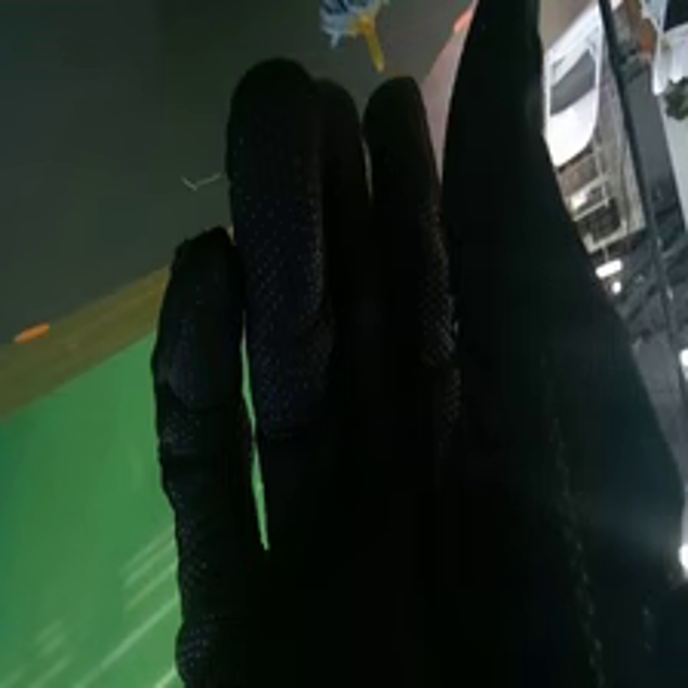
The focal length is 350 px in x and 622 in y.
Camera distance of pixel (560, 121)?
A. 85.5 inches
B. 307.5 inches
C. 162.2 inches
A. 85.5 inches

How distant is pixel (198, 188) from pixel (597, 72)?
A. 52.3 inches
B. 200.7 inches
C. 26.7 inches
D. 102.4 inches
D. 102.4 inches

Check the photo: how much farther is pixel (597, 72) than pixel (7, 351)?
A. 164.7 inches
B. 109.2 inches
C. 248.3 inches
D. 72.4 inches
D. 72.4 inches

